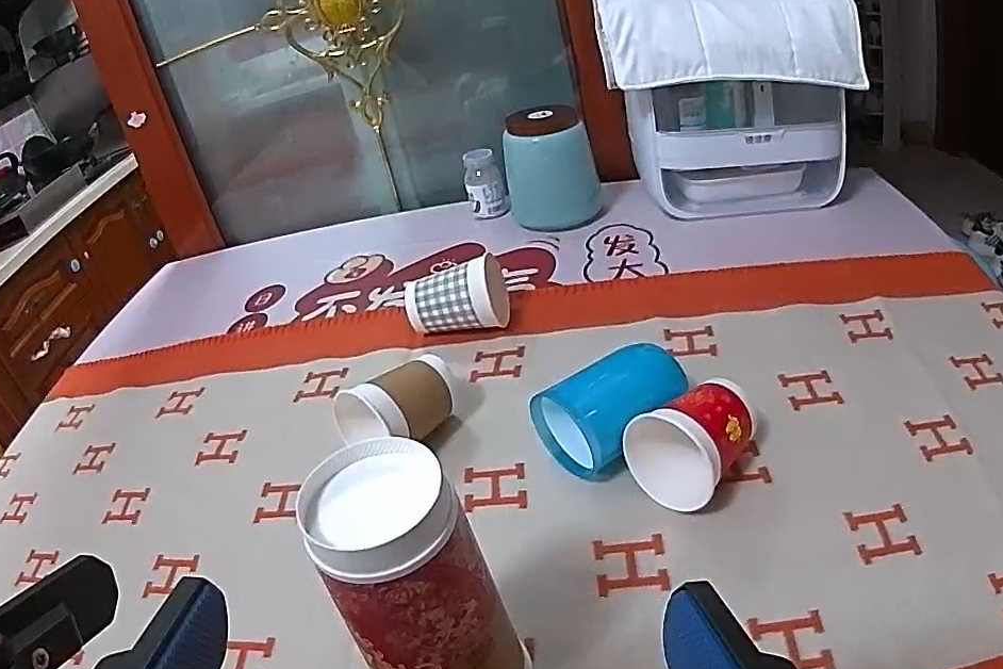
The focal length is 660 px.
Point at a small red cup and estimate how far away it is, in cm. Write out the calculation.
Position in the image: (679, 447)
Endpoints: (670, 401), (715, 488)
Size in the image = √((715 − 670)² + (488 − 401)²) = 98 px
Physical size ≈ 6.3 cm
Distance = focal length × physical size / size in the image = 660 × 6.3 / 98 = 42.4 cm
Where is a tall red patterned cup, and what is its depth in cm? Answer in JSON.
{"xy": [383, 525], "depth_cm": 25.4}
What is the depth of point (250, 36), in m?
0.827
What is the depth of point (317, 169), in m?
0.980
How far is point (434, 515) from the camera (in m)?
0.254
